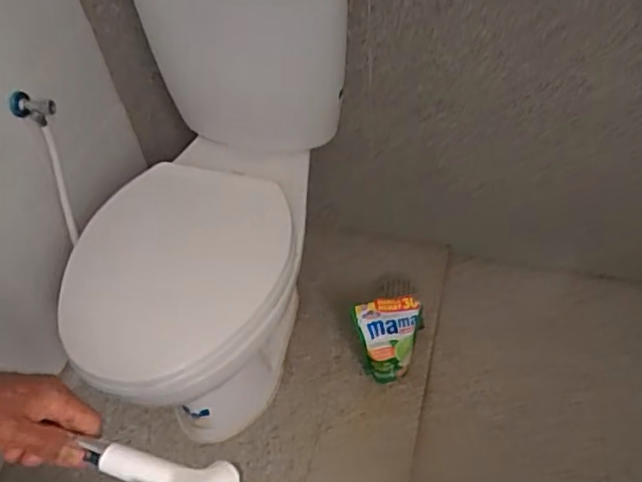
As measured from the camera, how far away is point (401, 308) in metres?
1.18

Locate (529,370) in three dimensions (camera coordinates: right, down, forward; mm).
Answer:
(483, 299, 1315)

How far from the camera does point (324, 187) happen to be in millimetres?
1502

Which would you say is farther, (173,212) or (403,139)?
(403,139)

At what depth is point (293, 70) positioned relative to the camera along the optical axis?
112.1cm

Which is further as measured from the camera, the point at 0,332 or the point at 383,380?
the point at 383,380

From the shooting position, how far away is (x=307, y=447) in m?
1.22

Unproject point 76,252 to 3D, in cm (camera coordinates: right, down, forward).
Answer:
(-44.1, 2.2, 114.0)

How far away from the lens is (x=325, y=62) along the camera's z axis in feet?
3.61

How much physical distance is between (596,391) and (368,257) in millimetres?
672

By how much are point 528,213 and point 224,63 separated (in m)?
0.80

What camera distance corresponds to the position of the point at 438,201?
1481 millimetres

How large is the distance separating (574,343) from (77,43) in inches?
49.64

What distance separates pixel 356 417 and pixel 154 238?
21.78 inches

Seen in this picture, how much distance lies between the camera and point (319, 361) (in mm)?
1342

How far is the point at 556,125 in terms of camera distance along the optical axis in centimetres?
120.8

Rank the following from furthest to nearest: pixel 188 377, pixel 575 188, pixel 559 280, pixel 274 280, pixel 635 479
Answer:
1. pixel 559 280
2. pixel 575 188
3. pixel 635 479
4. pixel 274 280
5. pixel 188 377

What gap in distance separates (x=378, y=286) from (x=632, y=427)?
659mm

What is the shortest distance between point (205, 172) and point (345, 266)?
19.85 inches

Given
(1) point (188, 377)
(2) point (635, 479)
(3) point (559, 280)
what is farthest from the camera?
(3) point (559, 280)

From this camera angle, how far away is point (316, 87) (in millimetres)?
1151

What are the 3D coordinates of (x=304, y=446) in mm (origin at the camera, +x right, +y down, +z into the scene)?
(-32, 424, 1217)

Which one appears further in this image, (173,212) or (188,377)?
(173,212)
